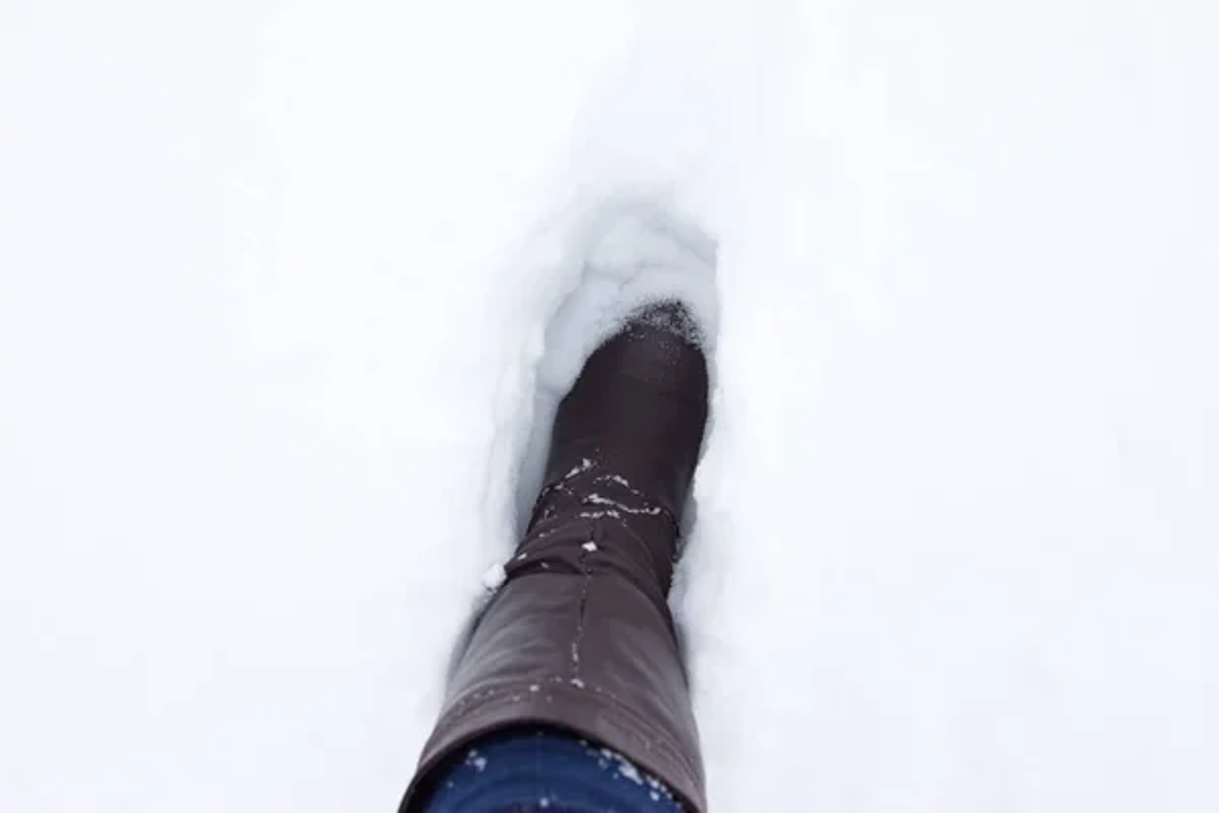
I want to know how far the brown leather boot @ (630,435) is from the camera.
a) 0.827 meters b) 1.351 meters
a
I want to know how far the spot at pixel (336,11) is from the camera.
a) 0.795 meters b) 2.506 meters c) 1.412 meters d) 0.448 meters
a
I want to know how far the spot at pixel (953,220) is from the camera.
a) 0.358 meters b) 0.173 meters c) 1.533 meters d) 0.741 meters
d
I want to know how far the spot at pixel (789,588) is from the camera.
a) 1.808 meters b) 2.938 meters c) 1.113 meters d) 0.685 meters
d
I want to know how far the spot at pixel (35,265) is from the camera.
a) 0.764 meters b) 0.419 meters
a
